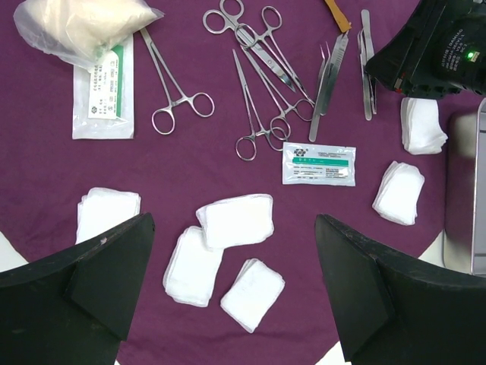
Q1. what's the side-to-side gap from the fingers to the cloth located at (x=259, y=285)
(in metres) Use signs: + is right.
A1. 0.022

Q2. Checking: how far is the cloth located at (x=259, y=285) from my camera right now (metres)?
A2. 0.332

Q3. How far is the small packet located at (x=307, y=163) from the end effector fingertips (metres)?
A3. 0.221

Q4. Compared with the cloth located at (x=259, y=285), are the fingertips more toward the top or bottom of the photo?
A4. top

